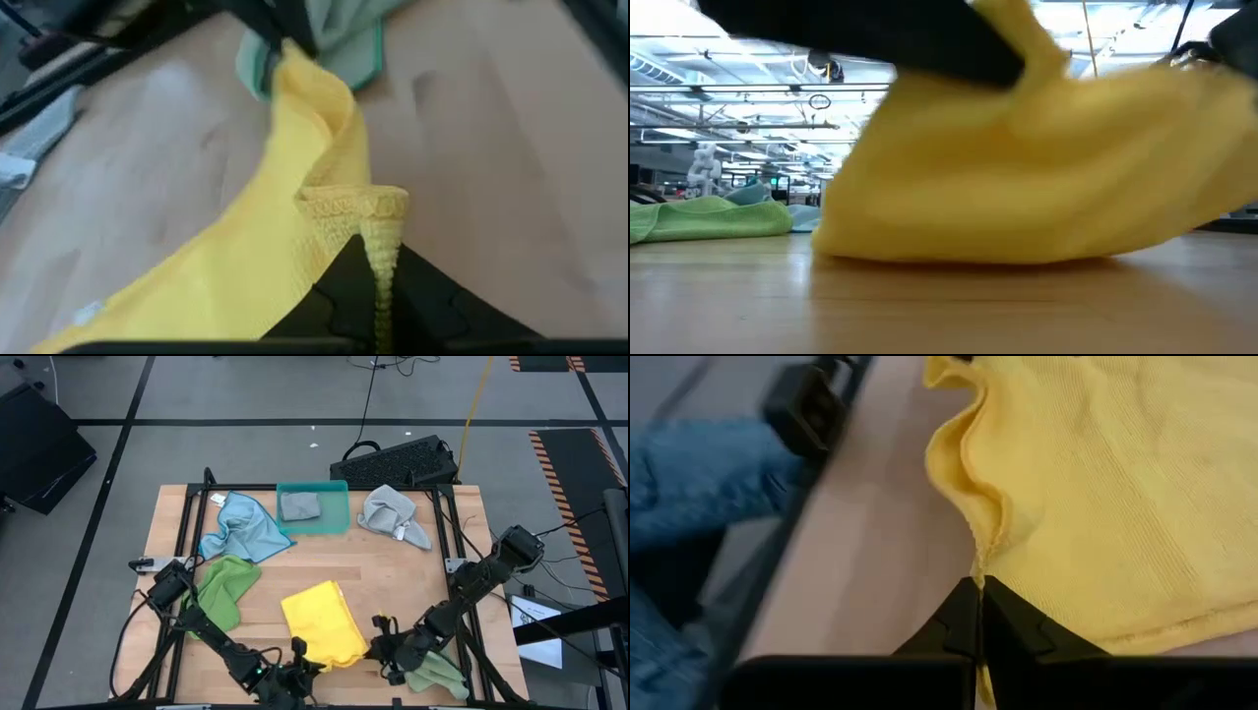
camera-to-spot at (76, 89) distance: 523 mm
depth to the spot at (131, 11): 223 mm
the spot at (52, 335) camera depth: 291 mm
direct distance the spot at (51, 309)–the spot at (549, 193): 338 mm
foreground pick, the spot at (51, 309) vs the spot at (7, 160): the spot at (51, 309)
the spot at (549, 193) camera range: 172 mm
